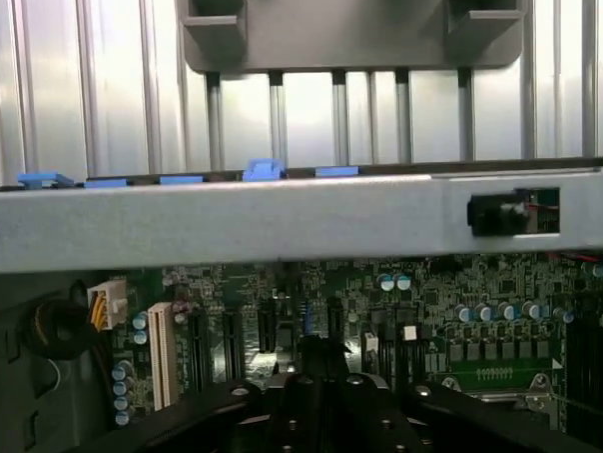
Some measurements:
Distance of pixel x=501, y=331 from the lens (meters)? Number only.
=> 0.233
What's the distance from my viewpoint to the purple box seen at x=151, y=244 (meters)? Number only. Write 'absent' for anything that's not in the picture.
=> absent
